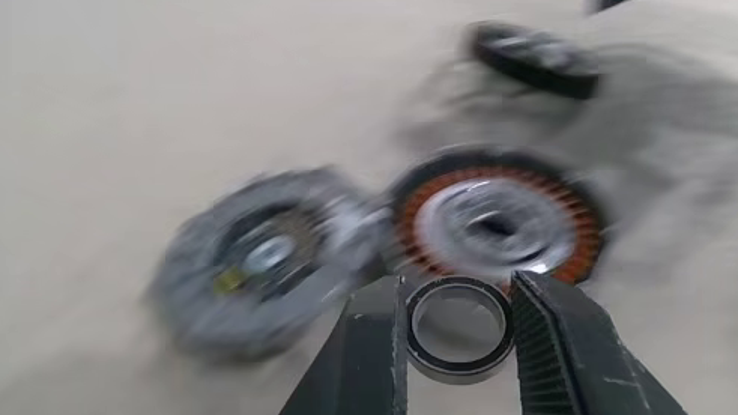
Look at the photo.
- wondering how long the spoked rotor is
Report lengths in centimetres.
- about 7.5 cm
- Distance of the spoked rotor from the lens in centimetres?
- about 32.0 cm
